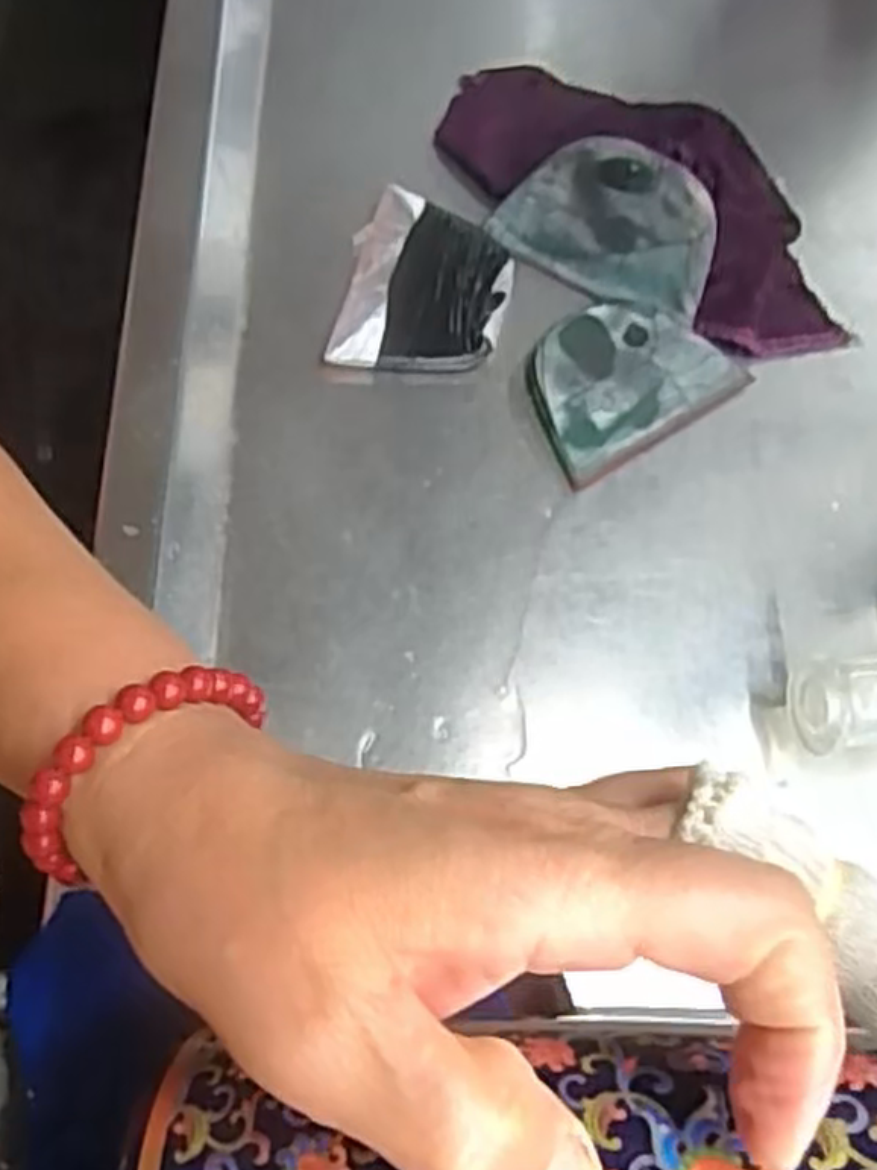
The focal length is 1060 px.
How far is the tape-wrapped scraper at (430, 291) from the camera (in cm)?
40.6
